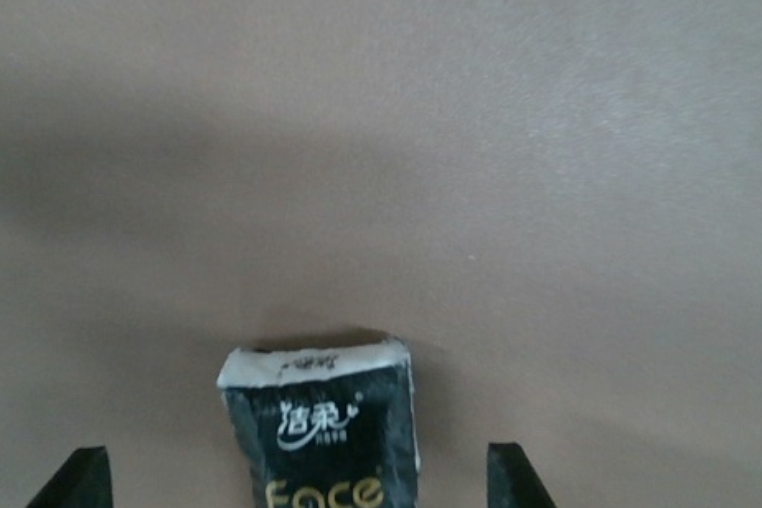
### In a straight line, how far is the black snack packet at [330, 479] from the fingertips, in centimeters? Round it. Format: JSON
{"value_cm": 1}

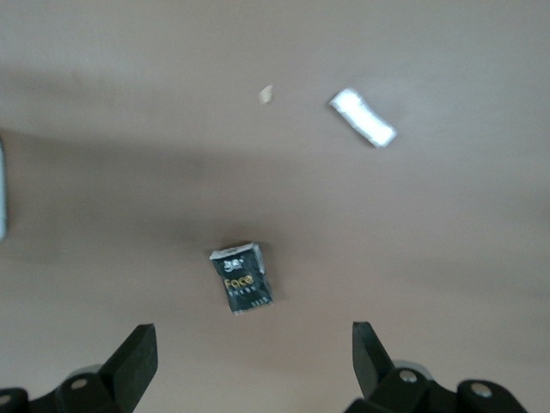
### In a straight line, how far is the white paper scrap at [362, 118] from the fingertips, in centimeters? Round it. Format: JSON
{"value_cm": 25}

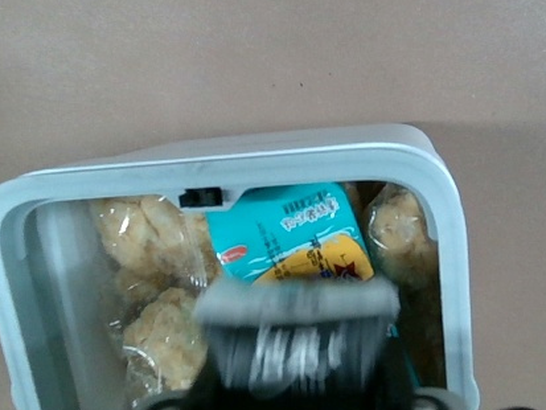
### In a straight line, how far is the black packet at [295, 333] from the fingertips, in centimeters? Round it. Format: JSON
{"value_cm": 3}

